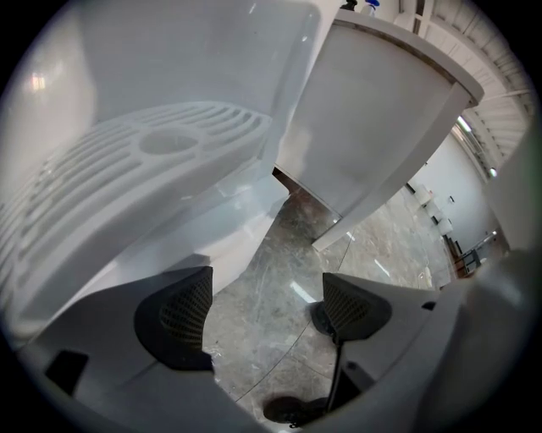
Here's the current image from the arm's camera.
What's the range from the camera to the spot at (x=356, y=134)?
[a] 61 cm [b] 28 cm
Answer: [b] 28 cm
Report the depth value at the spot at (x=356, y=162).
[a] 47 cm [b] 23 cm [c] 16 cm [d] 32 cm
Answer: [d] 32 cm
I need to know which of the spot at (x=351, y=107) and the spot at (x=288, y=171) is farther from the camera.
[a] the spot at (x=351, y=107) [b] the spot at (x=288, y=171)
Answer: [b] the spot at (x=288, y=171)
The spot at (x=329, y=298) and the spot at (x=279, y=237): which one is nearer to the camera?
[a] the spot at (x=279, y=237) [b] the spot at (x=329, y=298)
Answer: [b] the spot at (x=329, y=298)
How far is the spot at (x=324, y=205) from where the picture was taken?
[a] 87 cm [b] 47 cm
Answer: [b] 47 cm
What is the Euclidean distance between the spot at (x=329, y=298) and the spot at (x=288, y=171)?
[a] 79 cm [b] 49 cm
Answer: [b] 49 cm
